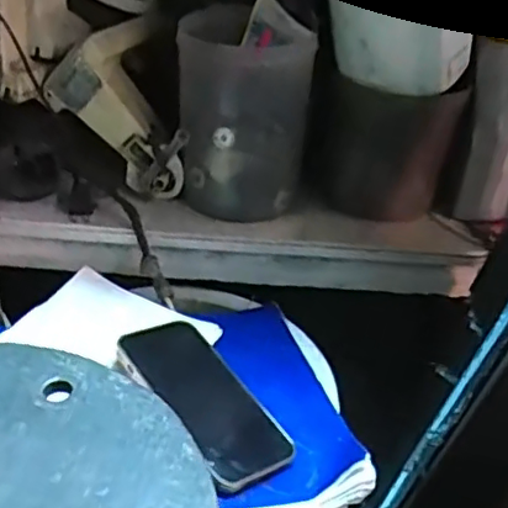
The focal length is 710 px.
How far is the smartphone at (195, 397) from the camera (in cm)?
56.9
